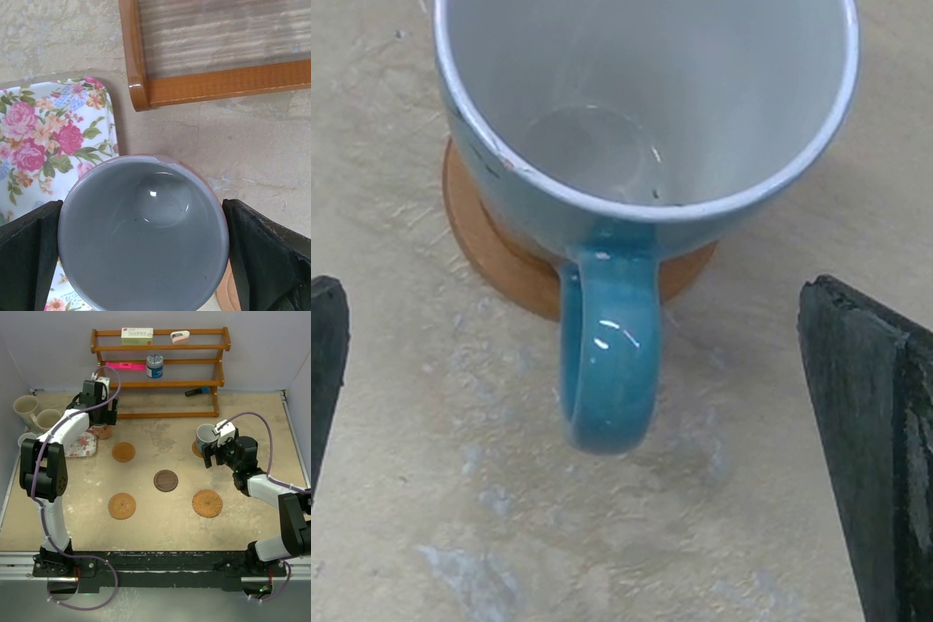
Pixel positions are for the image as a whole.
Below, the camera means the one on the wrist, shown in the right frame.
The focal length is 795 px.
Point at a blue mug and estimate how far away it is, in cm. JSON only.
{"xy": [647, 37], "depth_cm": 21.0}
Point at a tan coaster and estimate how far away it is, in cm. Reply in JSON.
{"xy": [496, 260], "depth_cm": 23.7}
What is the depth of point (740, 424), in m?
0.24
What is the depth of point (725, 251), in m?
0.25
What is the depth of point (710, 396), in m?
0.24
